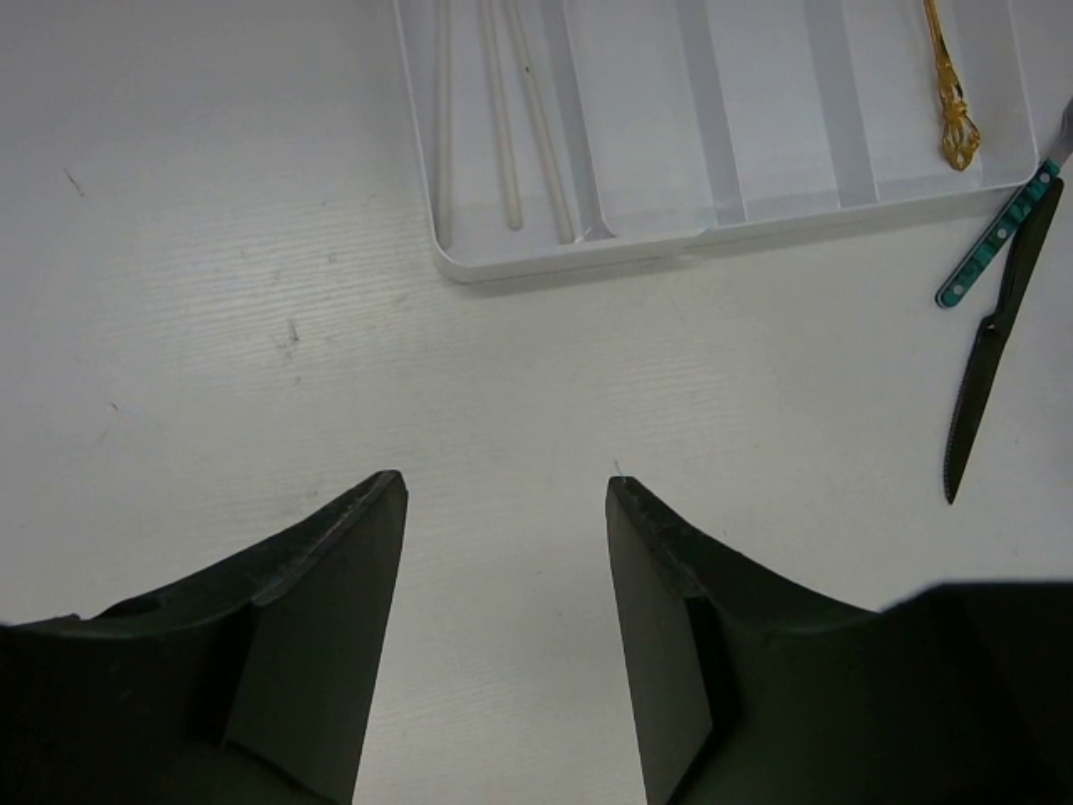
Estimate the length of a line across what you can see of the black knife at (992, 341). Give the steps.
Actual size ≈ 18.7 cm
Edge pixels: (944, 479), (1042, 198)
Apparent size = √((1042 − 944)² + (479 − 198)²) = 298 px
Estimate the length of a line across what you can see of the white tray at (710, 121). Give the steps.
Actual size ≈ 33.5 cm
Edge pixels: (451, 140), (1033, 140)
Apparent size = 1033 − 451 = 582 px
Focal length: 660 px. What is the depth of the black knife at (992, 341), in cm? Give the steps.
Distance = focal length × actual size / apparent size = 660 × 18.7 / 298 = 41.4 cm
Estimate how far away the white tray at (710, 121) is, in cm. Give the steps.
Distance = focal length × actual size / apparent size = 660 × 33.5 / 582 = 38.0 cm
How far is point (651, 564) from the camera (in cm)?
10.3
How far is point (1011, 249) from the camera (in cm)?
40.6
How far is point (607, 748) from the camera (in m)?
0.366
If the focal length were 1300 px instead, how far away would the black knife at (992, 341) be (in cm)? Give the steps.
Distance = focal length × actual size / apparent size = 1300 × 18.7 / 298 = 81.6 cm
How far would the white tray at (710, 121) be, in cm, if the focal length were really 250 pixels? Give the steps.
Distance = focal length × actual size / apparent size = 250 × 33.5 / 582 = 14.4 cm
